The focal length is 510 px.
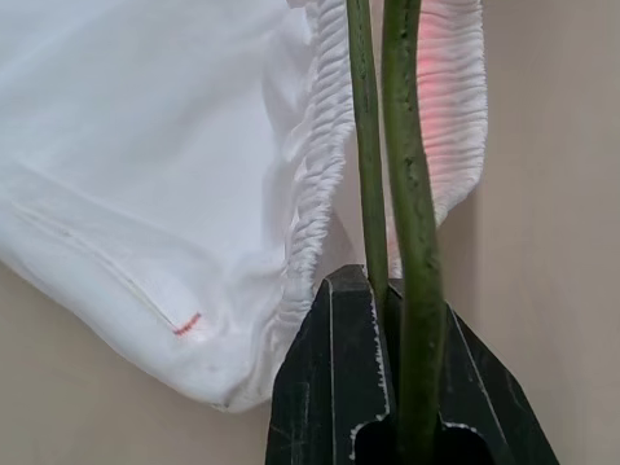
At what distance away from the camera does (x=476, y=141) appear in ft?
0.411

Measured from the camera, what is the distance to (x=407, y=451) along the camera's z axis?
0.195 feet

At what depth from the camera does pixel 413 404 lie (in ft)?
0.195

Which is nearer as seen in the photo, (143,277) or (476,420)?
(476,420)

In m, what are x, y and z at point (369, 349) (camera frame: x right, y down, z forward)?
(0.008, 0.015, 0.065)

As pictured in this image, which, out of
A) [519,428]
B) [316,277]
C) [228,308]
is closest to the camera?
[519,428]

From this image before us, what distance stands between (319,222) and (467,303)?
0.098 m

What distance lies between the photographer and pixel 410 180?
60 millimetres

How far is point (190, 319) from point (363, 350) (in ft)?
0.285

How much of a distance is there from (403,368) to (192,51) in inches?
8.41

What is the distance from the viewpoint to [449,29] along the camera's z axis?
0.123 m

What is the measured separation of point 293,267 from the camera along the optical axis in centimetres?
9.8

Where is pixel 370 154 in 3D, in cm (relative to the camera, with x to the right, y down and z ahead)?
(1.0, -1.3, 8.3)

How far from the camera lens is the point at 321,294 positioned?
0.250 feet

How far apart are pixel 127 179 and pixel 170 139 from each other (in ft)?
0.083

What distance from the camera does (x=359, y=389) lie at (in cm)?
6.0

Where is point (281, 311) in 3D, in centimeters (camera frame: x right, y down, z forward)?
(-0.6, 1.6, 10.4)

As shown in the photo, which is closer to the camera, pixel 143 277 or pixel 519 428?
pixel 519 428

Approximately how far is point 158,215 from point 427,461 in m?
0.150

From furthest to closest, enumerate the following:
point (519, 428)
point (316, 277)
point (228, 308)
point (228, 308)
point (316, 277)
point (519, 428)

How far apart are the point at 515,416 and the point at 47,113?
22.9 centimetres

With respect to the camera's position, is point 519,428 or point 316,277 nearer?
point 519,428

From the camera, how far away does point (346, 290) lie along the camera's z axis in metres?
0.076
